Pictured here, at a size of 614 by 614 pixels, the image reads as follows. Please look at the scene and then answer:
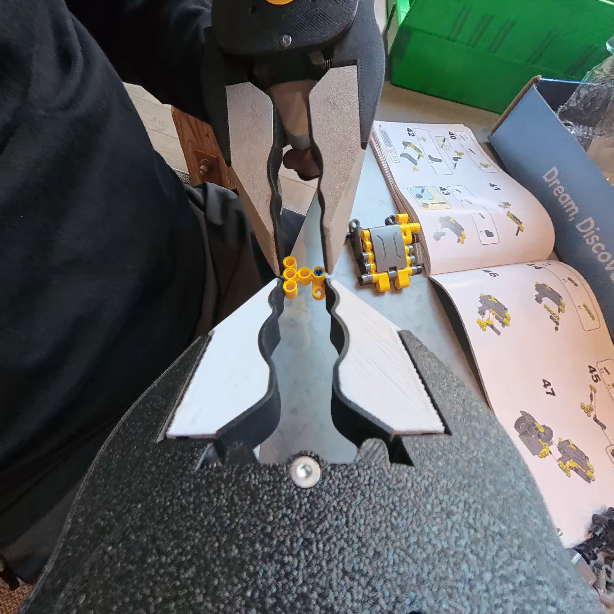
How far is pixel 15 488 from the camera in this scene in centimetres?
16.9

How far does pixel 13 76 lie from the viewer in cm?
12.3

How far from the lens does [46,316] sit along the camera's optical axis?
13.2 cm

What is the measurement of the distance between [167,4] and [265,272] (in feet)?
0.76

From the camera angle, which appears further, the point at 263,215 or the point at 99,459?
the point at 263,215

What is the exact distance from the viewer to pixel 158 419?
0.07 metres

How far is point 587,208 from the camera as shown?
0.22 meters

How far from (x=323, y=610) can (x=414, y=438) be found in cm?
3.7

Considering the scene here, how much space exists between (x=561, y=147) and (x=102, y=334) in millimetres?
389

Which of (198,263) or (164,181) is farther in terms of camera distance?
(198,263)

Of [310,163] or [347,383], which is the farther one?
[310,163]

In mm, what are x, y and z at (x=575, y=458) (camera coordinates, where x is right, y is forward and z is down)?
(177, 170, 100)

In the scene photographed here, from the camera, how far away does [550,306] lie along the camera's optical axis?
200mm

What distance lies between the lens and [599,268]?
0.21 m

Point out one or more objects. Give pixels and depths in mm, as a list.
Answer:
- open instruction booklet (518, 332): 190 mm
- dark blue cardboard box (558, 186): 234 mm
- green bin (491, 50): 269 mm

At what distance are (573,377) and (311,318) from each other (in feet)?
0.65

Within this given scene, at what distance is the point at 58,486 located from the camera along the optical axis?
0.18 metres

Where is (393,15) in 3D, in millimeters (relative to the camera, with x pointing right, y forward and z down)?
(98, 293, -331)
